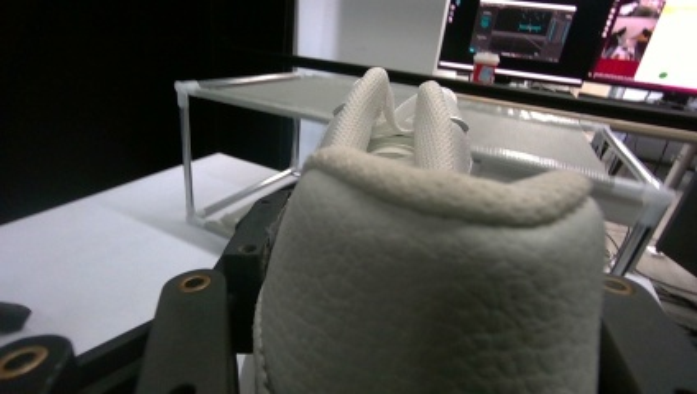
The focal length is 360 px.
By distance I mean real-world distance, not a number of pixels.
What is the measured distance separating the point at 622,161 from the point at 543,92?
749mm

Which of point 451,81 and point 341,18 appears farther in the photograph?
point 341,18

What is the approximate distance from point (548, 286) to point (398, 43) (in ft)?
5.826

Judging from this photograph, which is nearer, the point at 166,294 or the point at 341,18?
the point at 166,294

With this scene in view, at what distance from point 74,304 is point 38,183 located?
0.912 m

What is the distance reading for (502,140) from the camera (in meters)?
0.364

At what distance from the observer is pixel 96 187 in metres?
1.169

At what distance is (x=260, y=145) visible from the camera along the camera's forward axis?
1713 mm

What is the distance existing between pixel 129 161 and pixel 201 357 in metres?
1.425

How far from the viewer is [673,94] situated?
1.353 meters

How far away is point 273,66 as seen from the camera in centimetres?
139.0

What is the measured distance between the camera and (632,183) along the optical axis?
257 millimetres

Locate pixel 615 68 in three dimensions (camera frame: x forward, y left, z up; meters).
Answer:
(1.427, -1.078, 0.518)

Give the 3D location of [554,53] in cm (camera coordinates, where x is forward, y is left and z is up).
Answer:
(149.3, -87.1, 60.4)

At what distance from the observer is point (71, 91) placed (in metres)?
1.041

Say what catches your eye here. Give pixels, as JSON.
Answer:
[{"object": "metal-framed rack", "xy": [249, 84]}]

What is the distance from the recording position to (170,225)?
1.622 ft

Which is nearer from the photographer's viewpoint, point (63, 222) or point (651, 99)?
point (63, 222)
